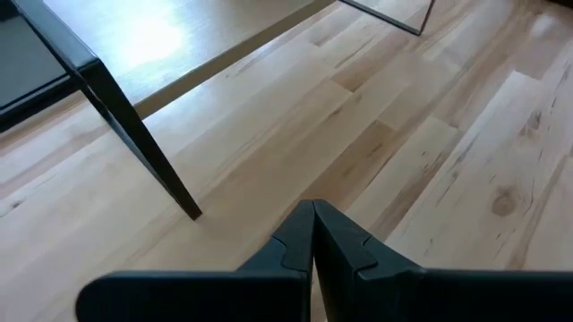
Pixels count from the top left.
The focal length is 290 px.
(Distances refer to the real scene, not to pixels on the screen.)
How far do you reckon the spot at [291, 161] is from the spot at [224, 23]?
Approx. 15.4 centimeters.
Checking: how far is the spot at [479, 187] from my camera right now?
Approx. 28.8 centimeters.
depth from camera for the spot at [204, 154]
Approx. 31.9 centimeters.
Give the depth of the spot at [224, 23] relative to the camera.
Approx. 20.0 centimeters.
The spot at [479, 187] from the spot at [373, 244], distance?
Approx. 27.8 centimeters.
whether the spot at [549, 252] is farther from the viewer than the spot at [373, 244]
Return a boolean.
True
